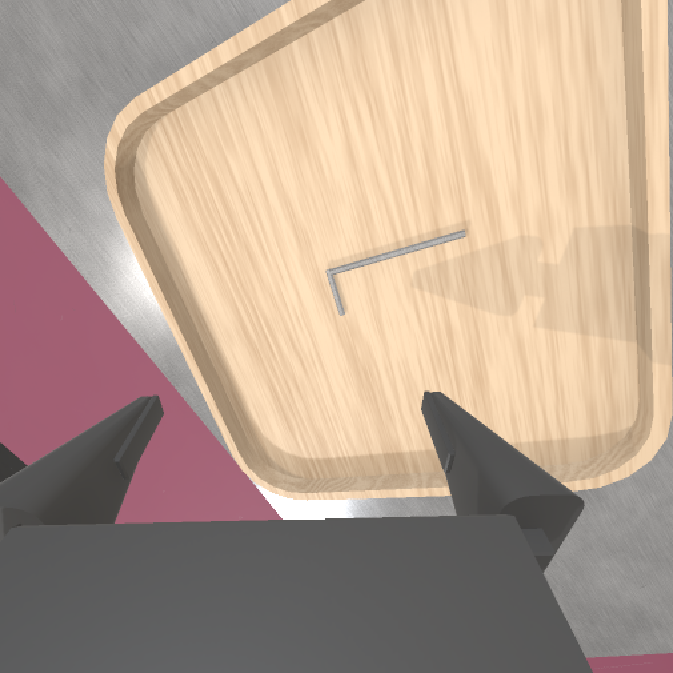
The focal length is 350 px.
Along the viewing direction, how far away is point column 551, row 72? Looks like 6.0in.
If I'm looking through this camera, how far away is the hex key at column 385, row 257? 7.5in from the camera.
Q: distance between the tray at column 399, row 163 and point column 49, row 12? Estimated: 8.2in.
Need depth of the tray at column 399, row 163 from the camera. Depth: 7.0in.
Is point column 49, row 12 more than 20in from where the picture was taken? No.
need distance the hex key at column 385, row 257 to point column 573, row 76 4.1in or so.
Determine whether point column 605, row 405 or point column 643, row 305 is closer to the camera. Point column 643, row 305 sits closer.
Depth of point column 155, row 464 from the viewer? 12.6in from the camera.
